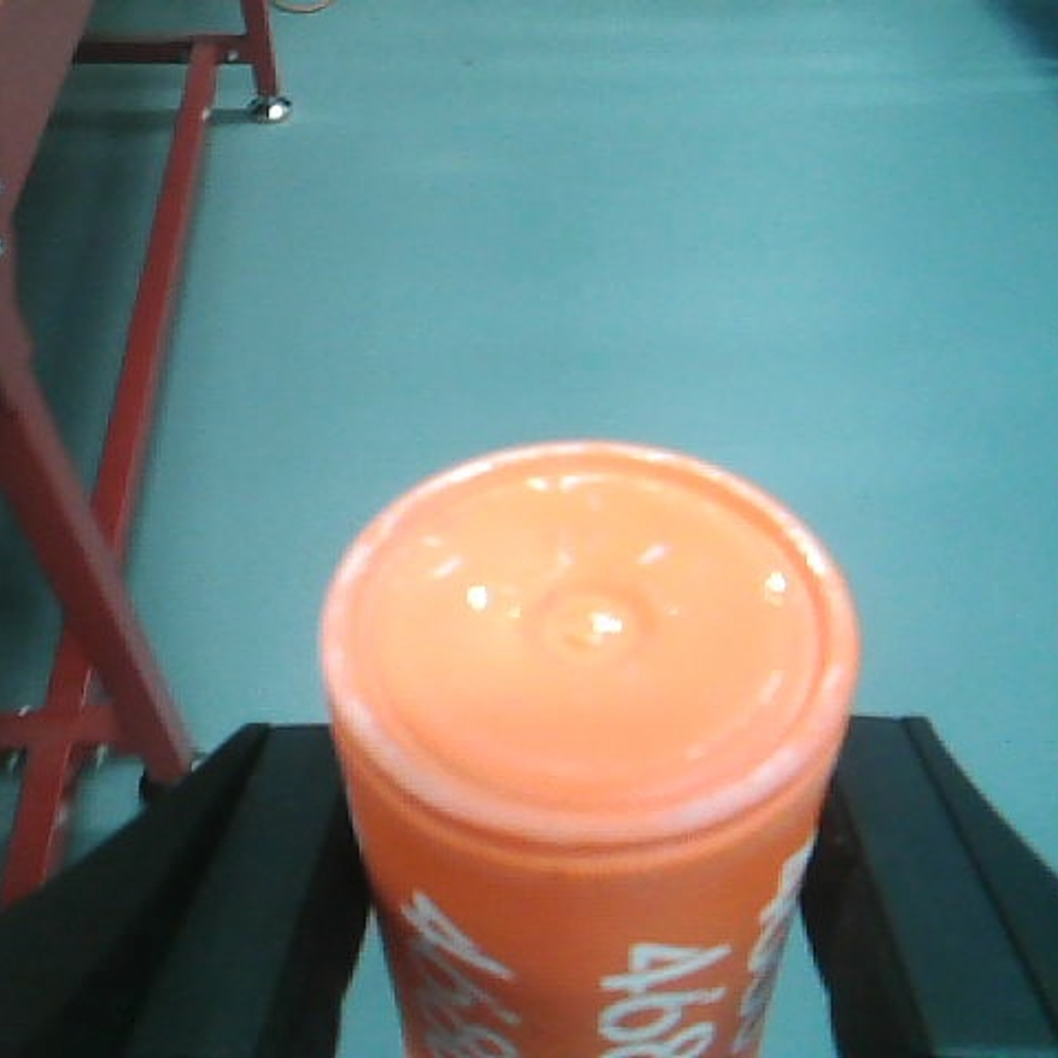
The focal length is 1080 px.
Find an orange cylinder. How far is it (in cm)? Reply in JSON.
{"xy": [589, 730], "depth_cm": 10.0}
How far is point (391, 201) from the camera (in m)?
1.884
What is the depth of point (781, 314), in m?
1.765
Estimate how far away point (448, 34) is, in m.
2.272
